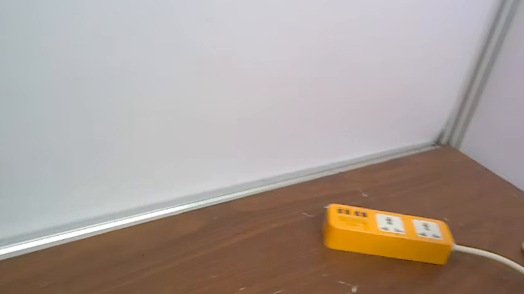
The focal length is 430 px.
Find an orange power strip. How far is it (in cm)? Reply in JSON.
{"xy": [363, 231], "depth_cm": 51.6}
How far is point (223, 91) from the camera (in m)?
0.503
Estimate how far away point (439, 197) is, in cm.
67.3
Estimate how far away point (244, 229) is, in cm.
51.5
